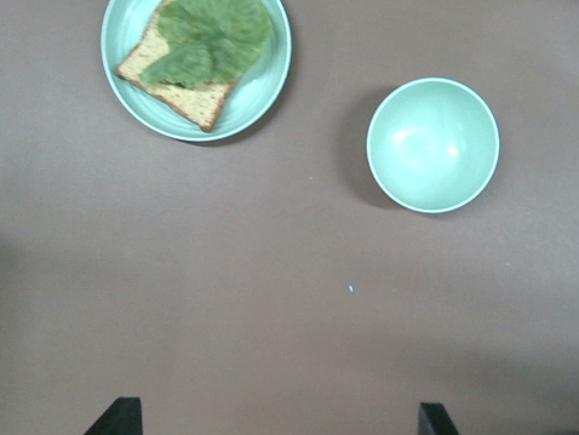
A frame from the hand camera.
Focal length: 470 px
Report the depth value at the green bowl. Use mm. A rough figure will do. Number only.

516

Estimate the green bowl's real width, not how big it looks in the image. Use mm. A rough figure will do. Number only.

134

